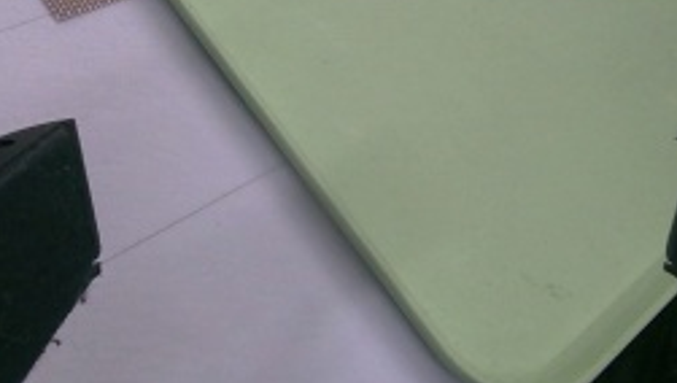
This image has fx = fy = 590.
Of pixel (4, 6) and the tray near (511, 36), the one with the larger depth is the tray near (511, 36).
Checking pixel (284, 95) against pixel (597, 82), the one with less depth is pixel (284, 95).
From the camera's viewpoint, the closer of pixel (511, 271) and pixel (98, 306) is pixel (98, 306).
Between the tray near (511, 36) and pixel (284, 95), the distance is 106 mm.
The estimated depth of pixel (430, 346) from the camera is 177 mm.
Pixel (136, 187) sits 186 mm from the camera.
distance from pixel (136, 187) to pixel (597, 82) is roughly 192 mm
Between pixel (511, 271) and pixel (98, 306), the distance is 132 mm.
